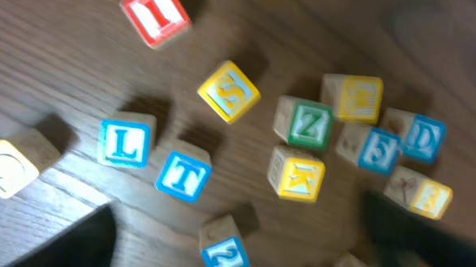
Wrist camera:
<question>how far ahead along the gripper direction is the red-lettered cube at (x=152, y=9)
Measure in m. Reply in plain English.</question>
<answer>The approach-axis offset between the TCP and the red-lettered cube at (x=152, y=9) is 0.095 metres.</answer>
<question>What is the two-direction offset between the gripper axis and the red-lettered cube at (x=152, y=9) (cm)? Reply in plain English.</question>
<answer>The alignment correction needed for the red-lettered cube at (x=152, y=9) in gripper coordinates is 4.7 centimetres to the left and 6.8 centimetres up.</answer>
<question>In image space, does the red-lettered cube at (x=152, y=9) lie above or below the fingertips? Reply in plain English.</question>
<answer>The red-lettered cube at (x=152, y=9) appears above the fingertips in the picture.</answer>
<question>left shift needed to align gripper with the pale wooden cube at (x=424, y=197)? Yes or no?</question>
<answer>No</answer>
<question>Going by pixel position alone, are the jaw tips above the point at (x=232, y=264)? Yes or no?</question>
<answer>Yes.</answer>
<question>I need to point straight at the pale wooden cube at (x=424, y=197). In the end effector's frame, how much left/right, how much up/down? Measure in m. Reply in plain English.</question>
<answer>To line the gripper up with the pale wooden cube at (x=424, y=197) in its own frame, it should move 0.159 metres to the right and 0.075 metres down.</answer>
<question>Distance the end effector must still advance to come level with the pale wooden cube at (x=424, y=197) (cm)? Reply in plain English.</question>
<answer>The approach depth from the fingertips to the pale wooden cube at (x=424, y=197) is about 9.8 centimetres.</answer>
